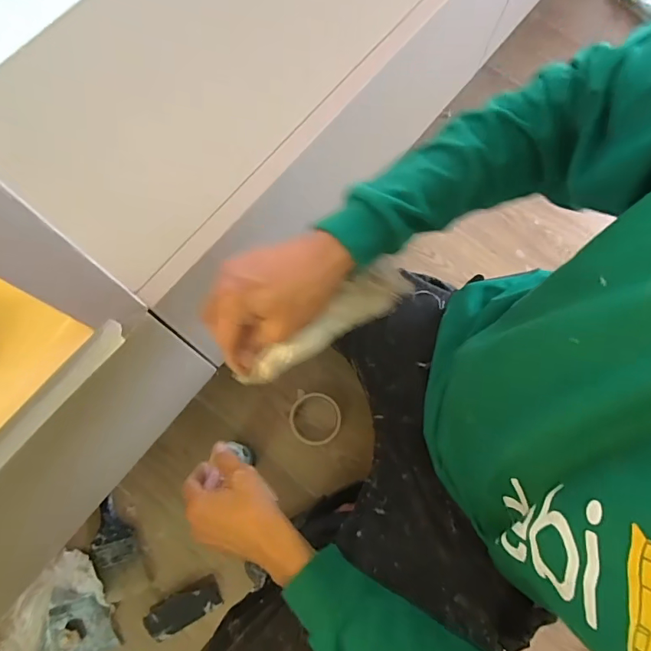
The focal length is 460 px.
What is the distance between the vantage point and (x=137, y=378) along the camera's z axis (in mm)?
695

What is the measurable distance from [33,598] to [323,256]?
801 mm

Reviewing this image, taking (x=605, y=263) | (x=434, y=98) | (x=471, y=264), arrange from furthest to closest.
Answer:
(x=471, y=264) > (x=434, y=98) > (x=605, y=263)

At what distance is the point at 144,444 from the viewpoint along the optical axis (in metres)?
0.684

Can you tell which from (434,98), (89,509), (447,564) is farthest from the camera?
(434,98)

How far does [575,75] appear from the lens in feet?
1.058

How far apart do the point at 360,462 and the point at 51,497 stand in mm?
494

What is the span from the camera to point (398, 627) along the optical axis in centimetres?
36.5

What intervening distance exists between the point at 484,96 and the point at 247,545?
1.052 m

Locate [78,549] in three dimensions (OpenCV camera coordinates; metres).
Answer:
(-0.423, 0.384, 0.781)

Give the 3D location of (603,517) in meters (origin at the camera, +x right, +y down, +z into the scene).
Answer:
(0.150, 0.103, 0.245)

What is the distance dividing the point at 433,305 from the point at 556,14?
3.292 ft

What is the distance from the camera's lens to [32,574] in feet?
1.970

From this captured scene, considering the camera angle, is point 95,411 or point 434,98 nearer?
point 95,411

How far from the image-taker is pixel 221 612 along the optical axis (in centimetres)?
76.1

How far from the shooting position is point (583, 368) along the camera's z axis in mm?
267

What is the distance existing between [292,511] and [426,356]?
399mm

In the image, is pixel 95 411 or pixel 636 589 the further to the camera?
pixel 95 411

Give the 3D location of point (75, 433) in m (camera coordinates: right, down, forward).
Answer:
(-0.364, 0.157, 0.663)

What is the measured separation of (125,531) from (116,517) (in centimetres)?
2.9

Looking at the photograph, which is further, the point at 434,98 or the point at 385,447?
the point at 434,98

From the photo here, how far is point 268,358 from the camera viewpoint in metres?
0.386

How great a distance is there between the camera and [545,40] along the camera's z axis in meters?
1.138
